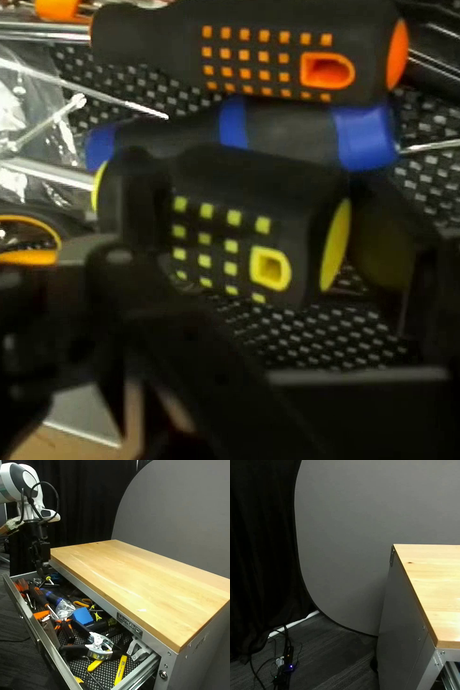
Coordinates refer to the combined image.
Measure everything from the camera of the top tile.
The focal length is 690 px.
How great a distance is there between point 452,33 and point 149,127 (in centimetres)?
11.3

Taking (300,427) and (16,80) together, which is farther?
(16,80)

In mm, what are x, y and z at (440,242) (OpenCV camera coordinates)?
(38, 2, 131)

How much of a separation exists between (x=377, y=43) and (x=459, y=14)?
0.116ft

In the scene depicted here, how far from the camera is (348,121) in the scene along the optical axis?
0.789 ft

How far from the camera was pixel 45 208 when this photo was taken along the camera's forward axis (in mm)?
307

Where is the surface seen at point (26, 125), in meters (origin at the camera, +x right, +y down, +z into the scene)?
(-0.091, -0.047, 0.298)

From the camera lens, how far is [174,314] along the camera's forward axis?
0.327 feet

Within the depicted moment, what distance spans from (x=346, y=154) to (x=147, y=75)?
0.091 metres

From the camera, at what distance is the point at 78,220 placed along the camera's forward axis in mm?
307

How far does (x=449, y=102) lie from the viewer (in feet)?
0.803

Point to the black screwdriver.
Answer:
(237,222)

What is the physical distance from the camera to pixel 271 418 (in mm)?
80

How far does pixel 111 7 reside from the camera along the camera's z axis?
0.818ft

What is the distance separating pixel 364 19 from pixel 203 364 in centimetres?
15.9

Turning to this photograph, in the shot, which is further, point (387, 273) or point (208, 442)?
point (387, 273)

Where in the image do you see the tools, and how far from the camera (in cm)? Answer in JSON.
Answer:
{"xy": [253, 48], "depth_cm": 22.8}

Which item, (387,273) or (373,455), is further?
(387,273)

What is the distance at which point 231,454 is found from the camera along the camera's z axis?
74 mm
